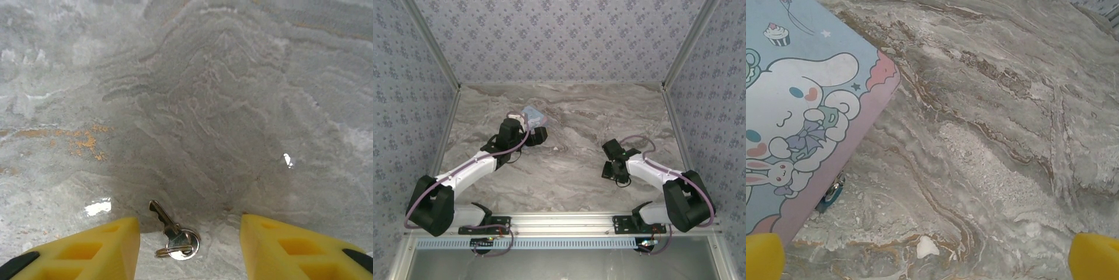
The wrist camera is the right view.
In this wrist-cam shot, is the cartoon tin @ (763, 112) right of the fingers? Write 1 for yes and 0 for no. 0
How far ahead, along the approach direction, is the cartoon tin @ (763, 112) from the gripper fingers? 72 millimeters.
